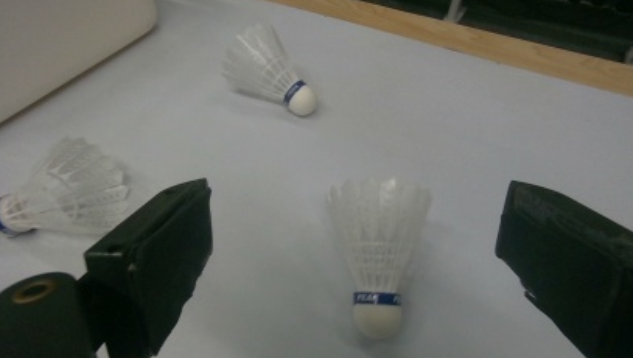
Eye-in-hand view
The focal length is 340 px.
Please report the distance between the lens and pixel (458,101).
309 mm
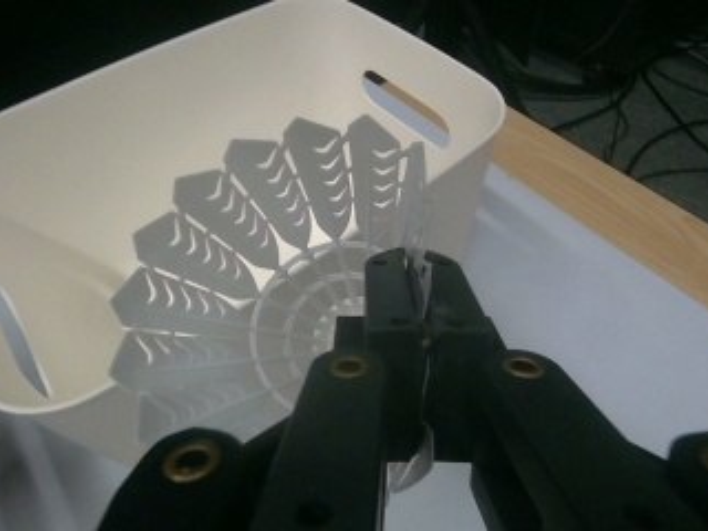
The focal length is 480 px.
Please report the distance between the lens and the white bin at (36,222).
293 mm
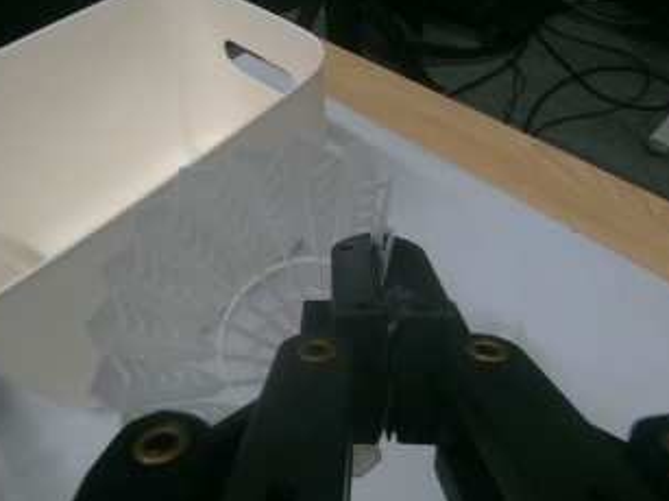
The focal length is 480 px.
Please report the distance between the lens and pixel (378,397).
81 mm
